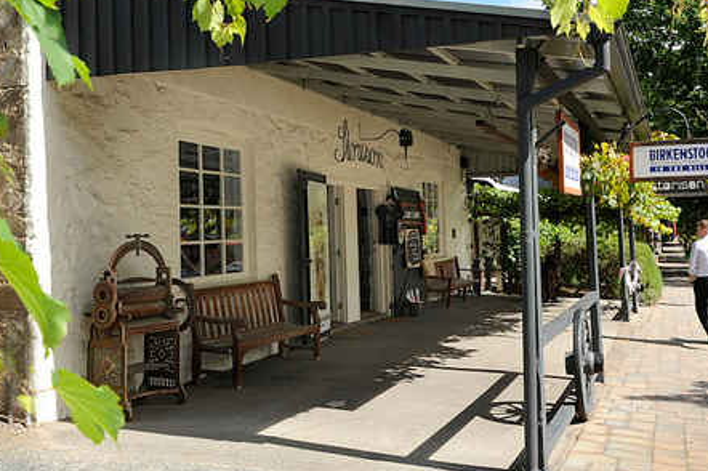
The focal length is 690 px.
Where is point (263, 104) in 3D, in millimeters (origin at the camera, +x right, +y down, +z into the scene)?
(-1017, -1471, 7765)

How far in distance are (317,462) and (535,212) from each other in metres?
2.03

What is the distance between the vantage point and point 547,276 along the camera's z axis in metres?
13.2

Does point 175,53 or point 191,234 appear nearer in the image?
point 175,53

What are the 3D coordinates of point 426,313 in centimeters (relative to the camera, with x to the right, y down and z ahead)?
(122, 129, 1161)

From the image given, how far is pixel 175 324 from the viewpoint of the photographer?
581cm

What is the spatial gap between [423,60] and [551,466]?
10.7 ft

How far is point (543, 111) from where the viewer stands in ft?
27.2

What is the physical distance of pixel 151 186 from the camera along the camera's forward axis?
624 cm

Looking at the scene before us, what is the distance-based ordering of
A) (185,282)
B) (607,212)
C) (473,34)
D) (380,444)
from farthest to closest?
(607,212) → (185,282) → (380,444) → (473,34)

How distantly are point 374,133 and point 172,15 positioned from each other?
19.9 feet

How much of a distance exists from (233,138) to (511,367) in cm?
375

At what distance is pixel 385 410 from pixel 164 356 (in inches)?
77.1

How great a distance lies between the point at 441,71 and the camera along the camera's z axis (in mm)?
6009

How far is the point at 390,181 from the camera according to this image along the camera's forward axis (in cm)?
1132

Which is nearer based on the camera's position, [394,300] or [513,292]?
[394,300]

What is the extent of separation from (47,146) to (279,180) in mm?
3252

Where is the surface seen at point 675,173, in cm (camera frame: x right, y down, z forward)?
(339, -65, 724)

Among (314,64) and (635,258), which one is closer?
(314,64)

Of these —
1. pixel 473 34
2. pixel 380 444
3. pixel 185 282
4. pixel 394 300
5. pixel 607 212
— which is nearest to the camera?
pixel 473 34

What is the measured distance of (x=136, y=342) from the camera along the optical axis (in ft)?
19.9

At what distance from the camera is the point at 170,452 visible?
455cm

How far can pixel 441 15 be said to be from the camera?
13.3 ft
